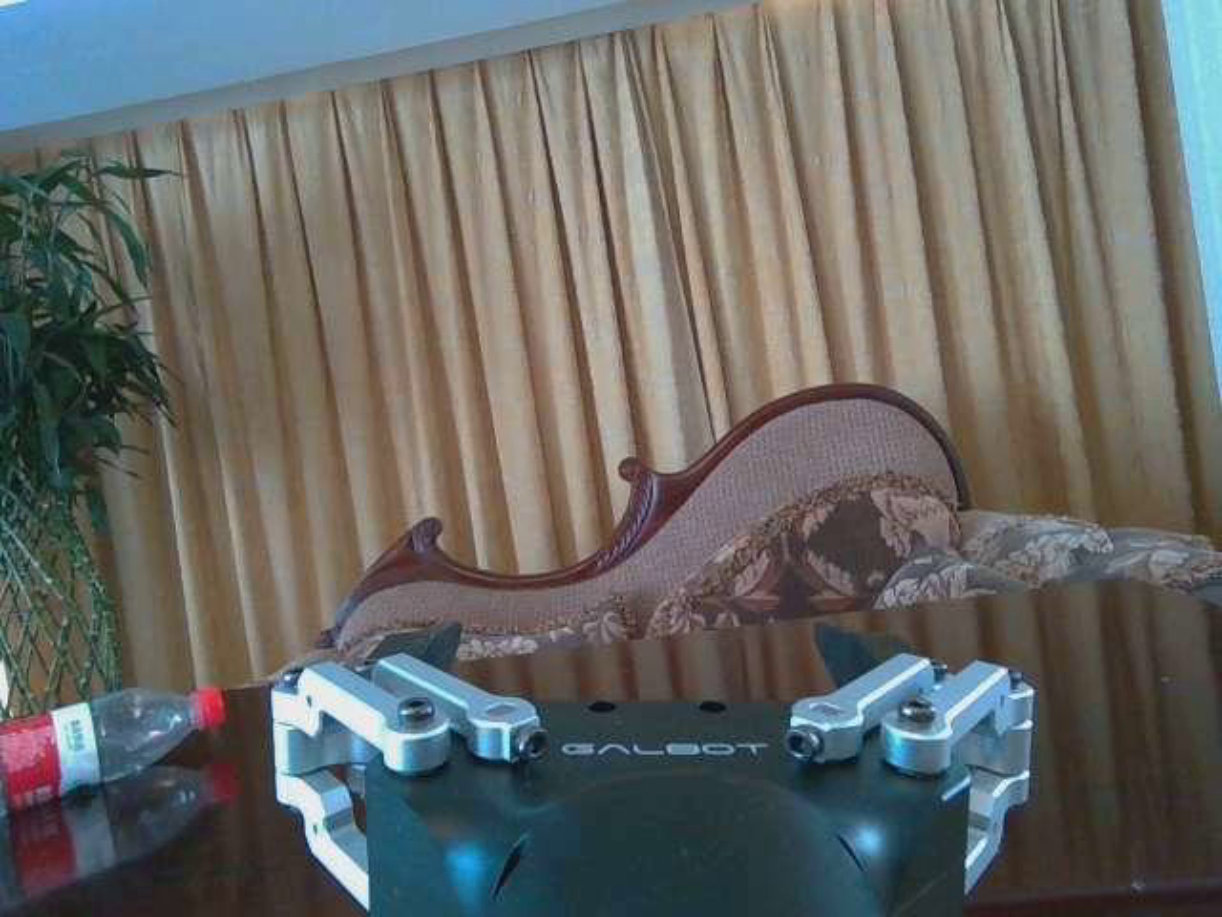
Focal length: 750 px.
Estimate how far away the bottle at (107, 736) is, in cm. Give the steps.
True span ≈ 6.2 cm
Edges: (97, 699), (119, 778)
Span in the image = sqrt((119 - 97)^2 + (778 - 699)^2) = 82 px
Distance from the camera = focal length * true span / span in the image = 750 * 6.2 / 82 = 56.7 cm
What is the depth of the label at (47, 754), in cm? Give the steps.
True span ≈ 6.1 cm
Edges: (37, 716), (59, 796)
Span in the image = sqrt((59 - 37)^2 + (796 - 716)^2) = 83 px
Distance from the camera = focal length * true span / span in the image = 750 * 6.1 / 83 = 55.1 cm
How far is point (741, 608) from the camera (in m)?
1.599
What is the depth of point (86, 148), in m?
2.589
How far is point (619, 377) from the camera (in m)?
2.410
